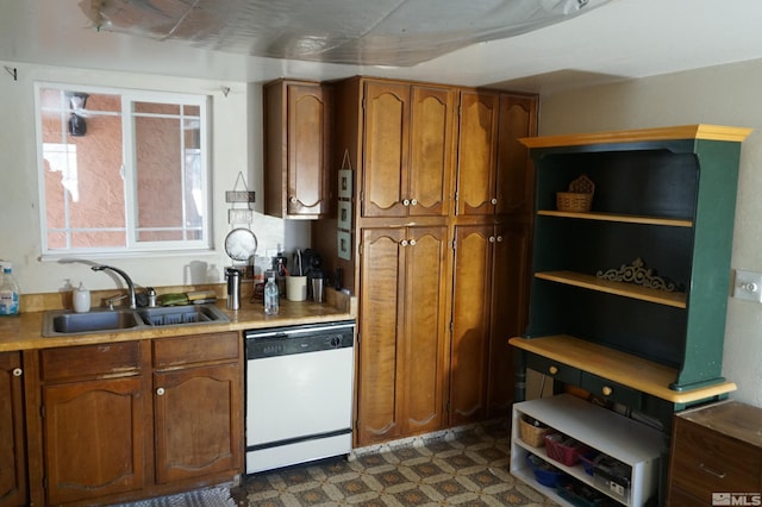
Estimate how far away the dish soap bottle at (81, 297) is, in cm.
311.5
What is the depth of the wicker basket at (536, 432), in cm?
322.1
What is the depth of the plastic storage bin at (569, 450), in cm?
306.8
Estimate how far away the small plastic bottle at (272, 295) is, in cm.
325.0
